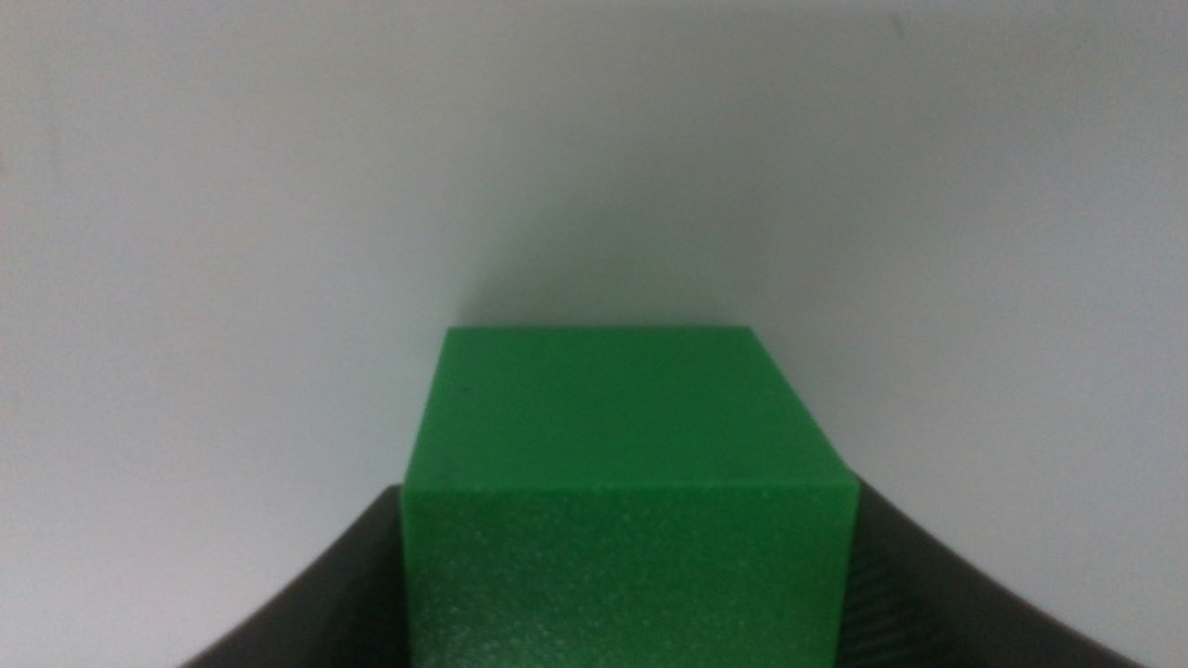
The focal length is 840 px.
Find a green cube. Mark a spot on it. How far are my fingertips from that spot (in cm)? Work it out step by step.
Where the fingertips would meet: at (629, 540), depth ≈ 11.9 cm
Green cube: at (628, 498), depth ≈ 9.3 cm
Ahead = object depth - fingertip depth = 9.3 - 11.9 = -2.6 cm
Right of the fingertips ≈ -0.1 cm
Down from the fingertips ≈ -1.1 cm
Total distance = √(ahead² + right² + down²) = √((-2.6)² + (-0.1)² + (-1.1)²) = 2.8 cm
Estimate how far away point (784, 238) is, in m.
0.14
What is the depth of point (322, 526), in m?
0.15
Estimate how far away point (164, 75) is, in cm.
12.3
